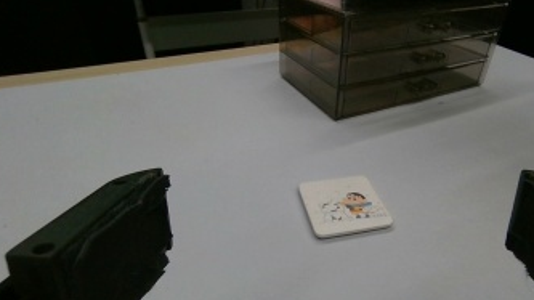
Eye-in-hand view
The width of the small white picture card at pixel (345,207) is 5.5 cm.
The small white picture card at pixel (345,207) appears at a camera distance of 25.3 cm.
